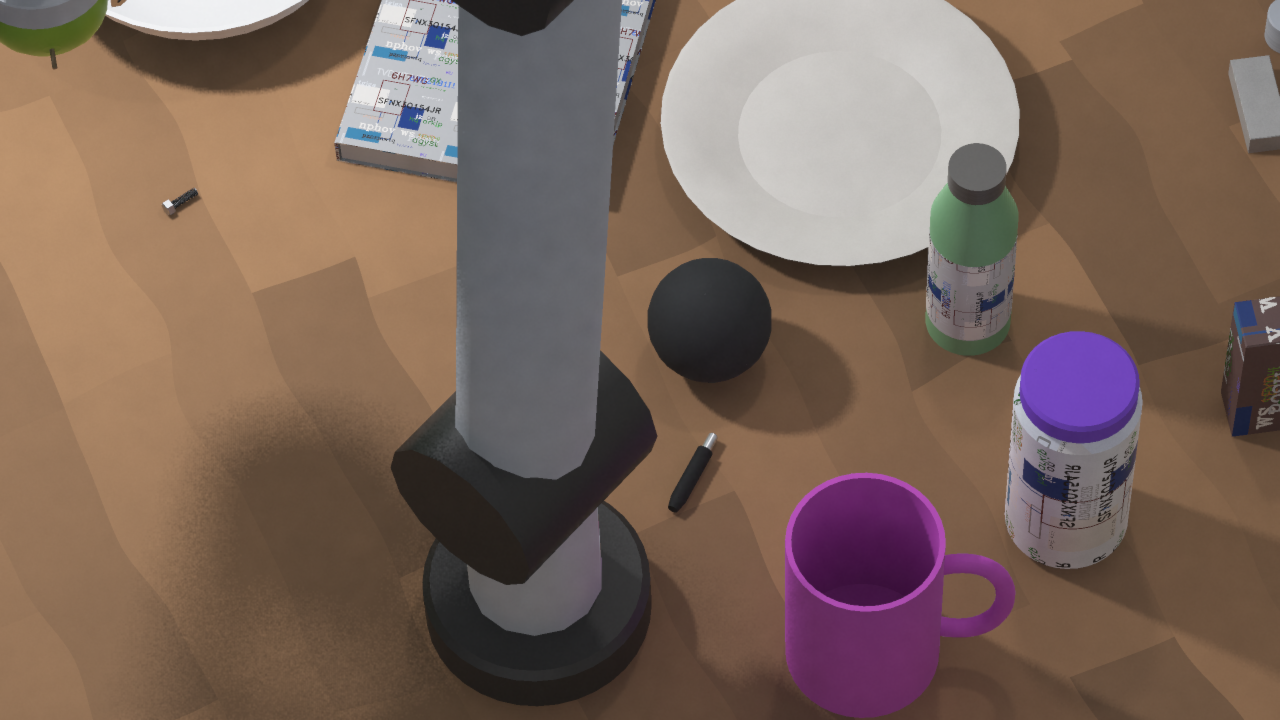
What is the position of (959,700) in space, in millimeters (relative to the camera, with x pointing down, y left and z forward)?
(175, -164, 2355)

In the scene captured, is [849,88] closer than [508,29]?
No

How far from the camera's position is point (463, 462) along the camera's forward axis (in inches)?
86.69

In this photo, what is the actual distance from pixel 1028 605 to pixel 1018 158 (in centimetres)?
28.3

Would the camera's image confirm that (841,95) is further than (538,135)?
Yes

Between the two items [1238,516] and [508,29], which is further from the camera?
[1238,516]

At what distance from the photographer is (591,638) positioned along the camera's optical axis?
234.1cm

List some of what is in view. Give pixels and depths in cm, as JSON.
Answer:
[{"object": "jar", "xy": [1073, 450], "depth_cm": 229.1}, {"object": "plug", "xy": [692, 473], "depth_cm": 242.2}]

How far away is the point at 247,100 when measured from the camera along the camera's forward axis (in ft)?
8.43

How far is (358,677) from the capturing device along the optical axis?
7.782 ft

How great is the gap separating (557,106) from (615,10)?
0.175ft

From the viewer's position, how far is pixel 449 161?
2522 millimetres

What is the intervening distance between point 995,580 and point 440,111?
45.3 centimetres

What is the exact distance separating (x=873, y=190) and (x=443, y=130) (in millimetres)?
240

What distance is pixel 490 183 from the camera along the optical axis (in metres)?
1.98

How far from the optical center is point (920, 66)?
2.56 metres

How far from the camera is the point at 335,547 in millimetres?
2414

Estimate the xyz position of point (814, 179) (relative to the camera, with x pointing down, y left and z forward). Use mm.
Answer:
(-100, -96, 2526)
